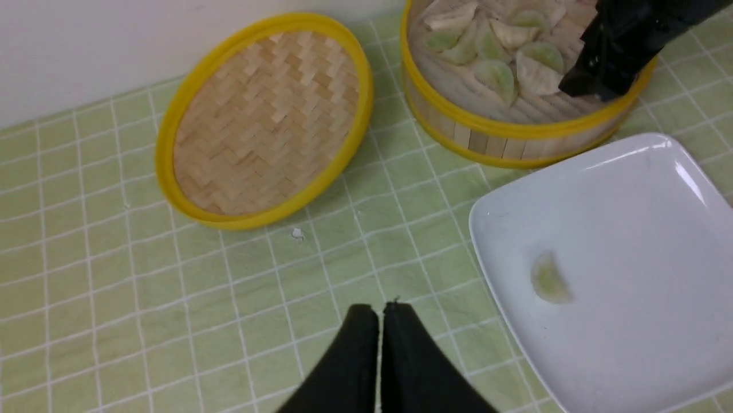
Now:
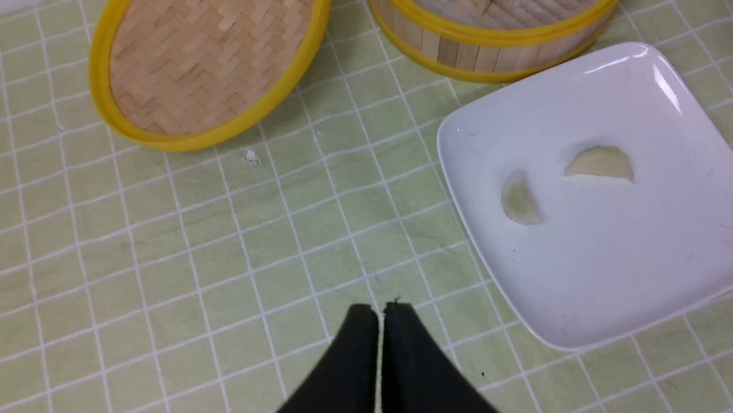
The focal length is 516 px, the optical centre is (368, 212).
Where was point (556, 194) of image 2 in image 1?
[584, 274]
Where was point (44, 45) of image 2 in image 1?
[117, 132]
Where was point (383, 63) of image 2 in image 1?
[418, 150]
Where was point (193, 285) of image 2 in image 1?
[241, 353]
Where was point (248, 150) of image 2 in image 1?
[295, 228]
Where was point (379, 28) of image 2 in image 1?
[415, 119]
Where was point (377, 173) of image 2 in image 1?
[413, 250]
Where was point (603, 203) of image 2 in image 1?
[630, 284]
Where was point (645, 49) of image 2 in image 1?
[664, 140]
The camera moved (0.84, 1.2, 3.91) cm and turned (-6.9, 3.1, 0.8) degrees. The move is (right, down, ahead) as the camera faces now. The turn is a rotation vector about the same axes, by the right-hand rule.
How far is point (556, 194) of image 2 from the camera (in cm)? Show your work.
Same point in image 1: (584, 274)
Lens distortion: small
With the camera's turn undone = (584, 274) rotated by (6.9, -3.1, -0.8) degrees = (551, 208)
Shift in y = 208 - 194 = 14 px
Pixels from centre = 208 - 212 = -4 px
Depth = (focal length * move down - pixels from centre * move ahead) / shift = (516 * 1.2 - (-4) * 3.91) / 14 = (619.2 - (-15.64)) / 14 = 634.84 / 14 = 45.3 cm
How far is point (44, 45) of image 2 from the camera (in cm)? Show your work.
Same point in image 1: (117, 132)
Lens distortion: small
With the camera's turn undone = (117, 132) rotated by (6.9, -3.1, -0.8) degrees = (73, 67)
Shift in x = 73 - 44 = 29 px
Pixels from centre = 73 - 368 = -295 px
Depth = (focal length * move right - pixels from centre * move ahead) / shift = (516 * 0.84 - (-295) * 3.91) / 29 = (433.44 - (-1153.45)) / 29 = 1586.89 / 29 = 54.7 cm
